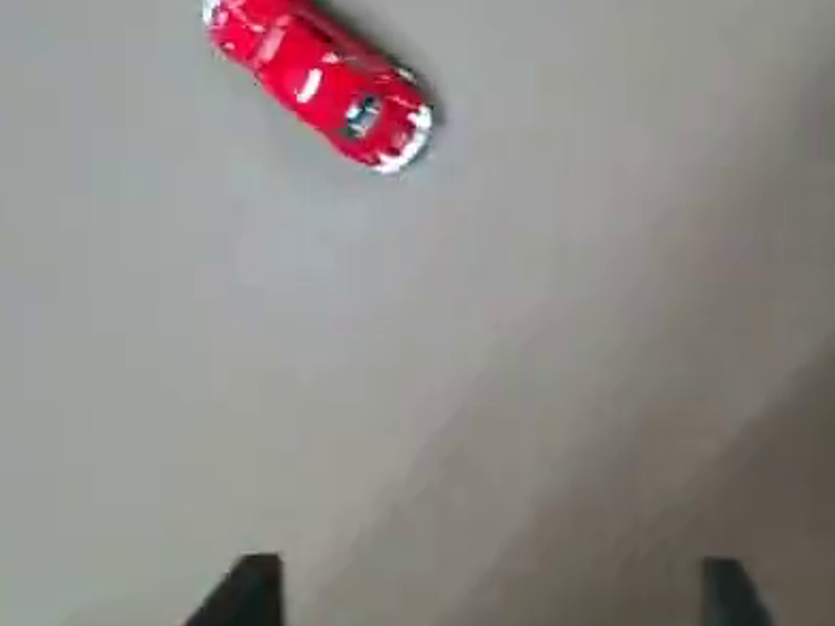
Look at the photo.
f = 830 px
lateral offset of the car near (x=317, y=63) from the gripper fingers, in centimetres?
left by 9.4
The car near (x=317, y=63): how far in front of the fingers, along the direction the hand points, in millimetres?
227
